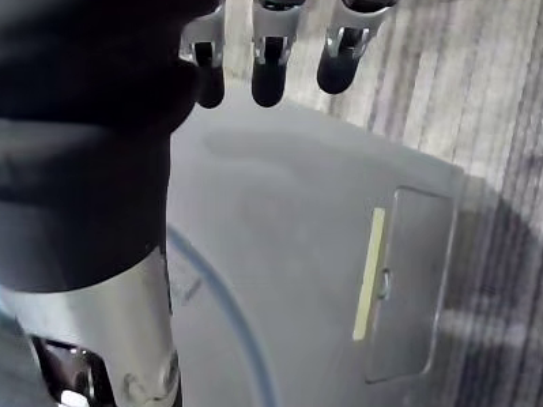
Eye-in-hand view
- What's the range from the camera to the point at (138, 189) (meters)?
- about 0.068 m
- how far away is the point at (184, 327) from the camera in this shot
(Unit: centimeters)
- about 21.3 cm
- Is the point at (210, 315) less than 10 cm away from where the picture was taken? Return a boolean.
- false
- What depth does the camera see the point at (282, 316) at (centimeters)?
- about 27.2 cm
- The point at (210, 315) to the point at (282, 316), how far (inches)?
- about 2.5 in
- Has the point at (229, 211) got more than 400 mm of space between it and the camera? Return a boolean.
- false
